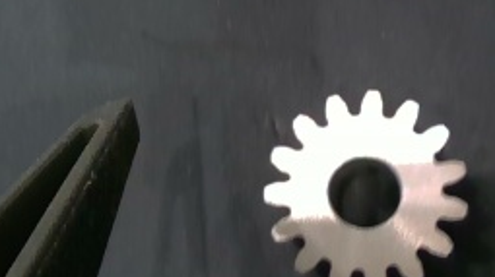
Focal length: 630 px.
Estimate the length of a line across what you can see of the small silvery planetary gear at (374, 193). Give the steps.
Physical span ≈ 3.7 cm
Opposite edges: (264, 198), (443, 190)
Span in pixels = √((443 - 264)² + (198 - 190)²) = 179 px
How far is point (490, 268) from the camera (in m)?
0.152
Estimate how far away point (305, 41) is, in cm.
16.2
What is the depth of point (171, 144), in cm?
16.1
